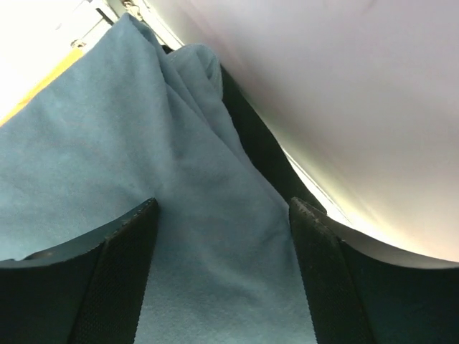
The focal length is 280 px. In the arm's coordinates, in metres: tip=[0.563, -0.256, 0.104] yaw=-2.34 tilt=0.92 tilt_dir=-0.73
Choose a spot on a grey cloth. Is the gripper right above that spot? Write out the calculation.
Grey cloth: pixel (133, 127)
Spot straight below the gripper: (224, 208)
Gap right in the image ≈ -0.045 m
Gap up in the image ≈ 0.042 m
Image right, in the arm's axes = (cos(yaw), sin(yaw)) = (cos(-2.34), sin(-2.34)) = (-0.696, -0.718)
Image up, in the arm's axes = (-sin(yaw), cos(yaw)) = (0.718, -0.696)
Move = gap right * image right + gap up * image up = -0.045 * (-0.696, -0.718) + 0.042 * (0.718, -0.696) = (0.061, 0.003) m
New position = tip + move = (0.563, -0.256) + (0.061, 0.003) = (0.624, -0.253) m
Distance to move = sqrt(0.061^2 + 0.003^2) = 0.061 m
Lined up (within 0.02 m)? 0.061 >= 0.02, so no
